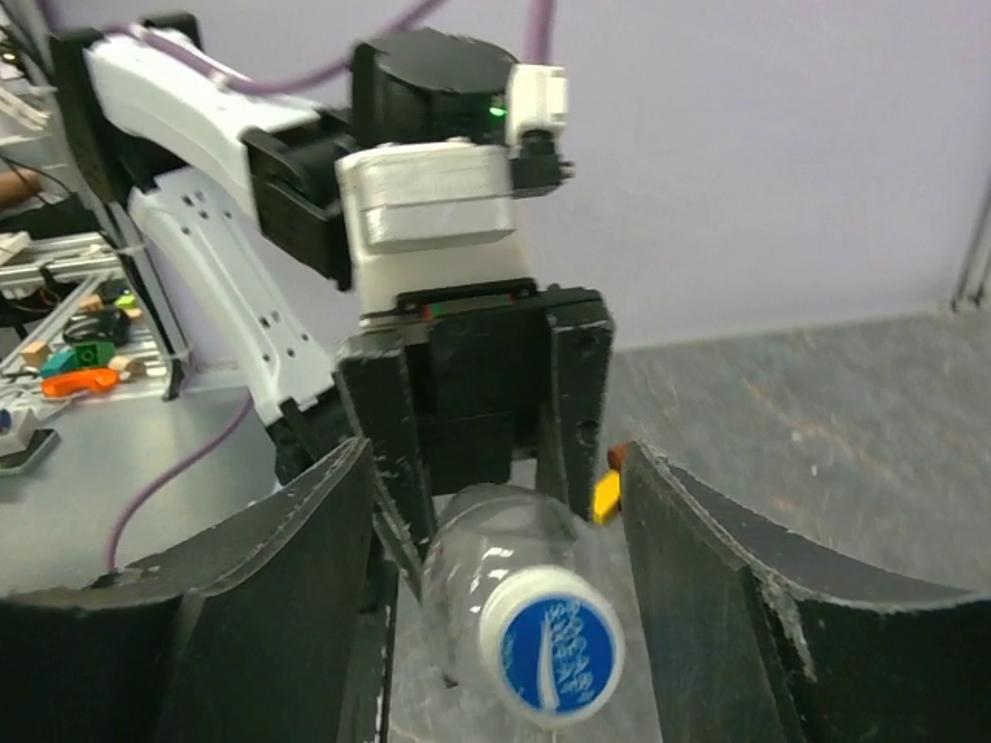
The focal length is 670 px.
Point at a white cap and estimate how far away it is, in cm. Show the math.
Position in the image: (550, 627)
Edge pixels: (495, 590), (606, 701)
Apparent size = sqrt((606 - 495)^2 + (701 - 590)^2) = 157 px
Real size: about 3.3 cm
Distance = focal length * real size / apparent size = 670 * 3.3 / 157 = 14.1 cm
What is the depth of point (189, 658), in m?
0.060
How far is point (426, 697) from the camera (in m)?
0.463
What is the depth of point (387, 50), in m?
0.251
